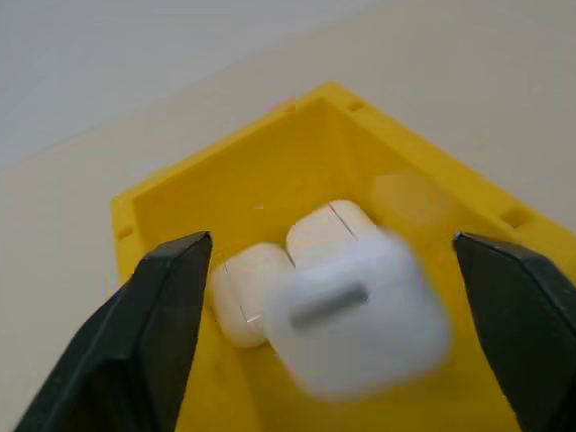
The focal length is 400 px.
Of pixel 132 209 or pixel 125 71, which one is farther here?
pixel 125 71

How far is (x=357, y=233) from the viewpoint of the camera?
0.553 ft

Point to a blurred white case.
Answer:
[361,305]

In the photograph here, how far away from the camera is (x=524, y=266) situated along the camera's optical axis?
7.2 centimetres

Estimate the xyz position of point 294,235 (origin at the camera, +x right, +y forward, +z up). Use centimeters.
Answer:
(0.3, 18.4, -0.9)

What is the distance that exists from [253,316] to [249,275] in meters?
0.02

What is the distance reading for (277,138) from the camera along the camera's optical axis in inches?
6.70

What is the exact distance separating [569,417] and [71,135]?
46.8 cm

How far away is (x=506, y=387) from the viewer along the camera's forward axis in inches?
2.96

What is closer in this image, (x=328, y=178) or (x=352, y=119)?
(x=352, y=119)

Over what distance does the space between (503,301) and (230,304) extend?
0.387 feet

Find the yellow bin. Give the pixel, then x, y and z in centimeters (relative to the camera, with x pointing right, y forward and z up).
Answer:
(225, 154), at (-2.6, 16.7, 2.5)

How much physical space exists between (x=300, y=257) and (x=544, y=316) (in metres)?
0.11

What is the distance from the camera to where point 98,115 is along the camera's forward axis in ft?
1.36

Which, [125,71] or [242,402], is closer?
[242,402]

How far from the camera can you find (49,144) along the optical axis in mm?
423

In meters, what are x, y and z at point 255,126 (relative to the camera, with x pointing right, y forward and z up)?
(-0.013, 0.167, 0.037)

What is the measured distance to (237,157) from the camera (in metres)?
0.17

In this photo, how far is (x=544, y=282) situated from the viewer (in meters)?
0.07
